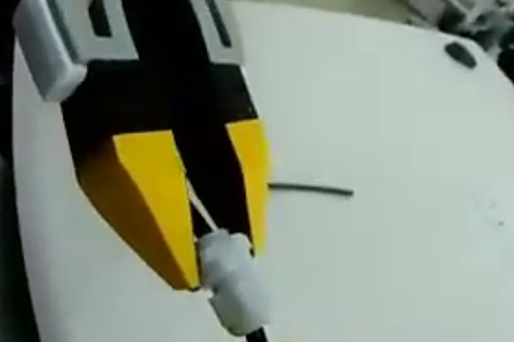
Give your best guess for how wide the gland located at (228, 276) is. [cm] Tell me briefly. My estimate is 1.7 centimeters.
